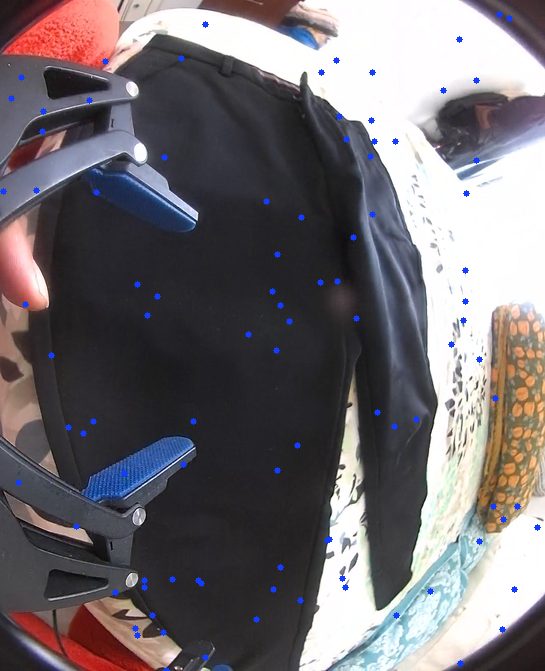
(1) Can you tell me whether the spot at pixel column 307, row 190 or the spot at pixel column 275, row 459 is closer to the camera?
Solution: spot at pixel column 275, row 459
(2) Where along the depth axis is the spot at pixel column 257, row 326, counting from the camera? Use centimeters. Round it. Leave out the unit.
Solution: 15
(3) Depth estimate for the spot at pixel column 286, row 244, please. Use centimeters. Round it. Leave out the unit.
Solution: 16
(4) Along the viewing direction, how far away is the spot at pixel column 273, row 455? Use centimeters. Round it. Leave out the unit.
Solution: 15
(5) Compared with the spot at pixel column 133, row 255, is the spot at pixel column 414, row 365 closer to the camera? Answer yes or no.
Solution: no
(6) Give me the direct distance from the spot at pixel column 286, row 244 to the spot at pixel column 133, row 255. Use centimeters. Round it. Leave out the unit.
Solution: 10
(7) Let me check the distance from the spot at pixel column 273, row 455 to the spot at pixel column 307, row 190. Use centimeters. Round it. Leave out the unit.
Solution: 19
